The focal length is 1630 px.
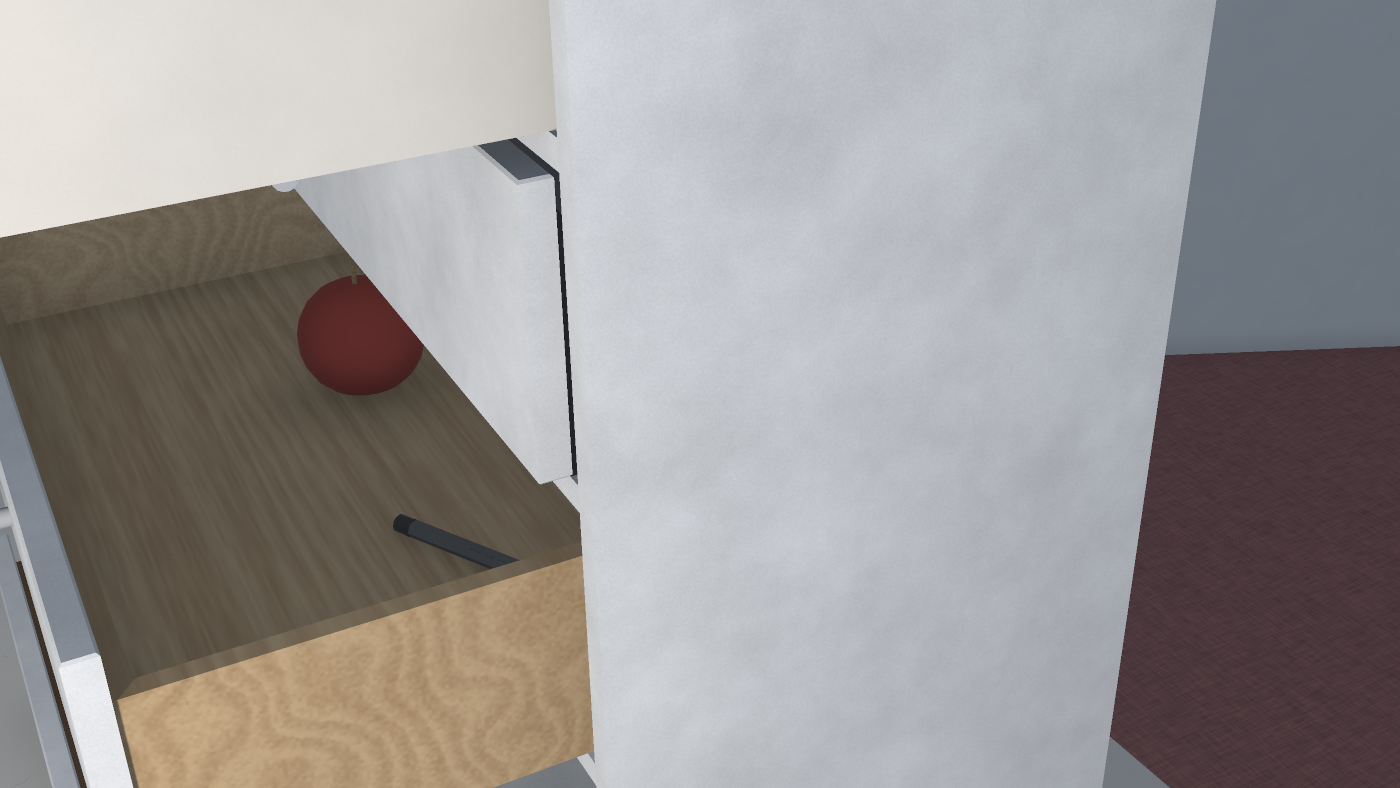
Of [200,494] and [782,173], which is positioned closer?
[782,173]

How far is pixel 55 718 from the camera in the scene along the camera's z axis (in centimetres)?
82.8

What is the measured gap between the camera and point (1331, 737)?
195.9 cm

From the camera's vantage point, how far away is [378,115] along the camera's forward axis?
0.456m

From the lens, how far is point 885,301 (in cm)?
55.2

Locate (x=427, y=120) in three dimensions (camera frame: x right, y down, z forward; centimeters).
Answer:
(-7.8, -7.8, 46.4)

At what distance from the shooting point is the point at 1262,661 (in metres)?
2.084

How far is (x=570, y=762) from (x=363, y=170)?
30.2cm

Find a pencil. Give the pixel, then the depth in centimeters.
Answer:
(450, 542), 70.6 centimeters

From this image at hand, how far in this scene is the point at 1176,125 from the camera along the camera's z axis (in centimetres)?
58.1

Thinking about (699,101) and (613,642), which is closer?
(699,101)

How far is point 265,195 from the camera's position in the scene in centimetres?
94.8

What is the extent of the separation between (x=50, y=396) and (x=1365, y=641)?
178.1 cm

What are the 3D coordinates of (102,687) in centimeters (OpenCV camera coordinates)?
(-18.0, 8.9, 49.2)

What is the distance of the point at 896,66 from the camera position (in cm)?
51.1

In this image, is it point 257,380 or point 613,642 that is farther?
point 257,380

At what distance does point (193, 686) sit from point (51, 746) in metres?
0.352

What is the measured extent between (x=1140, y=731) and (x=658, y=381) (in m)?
1.606
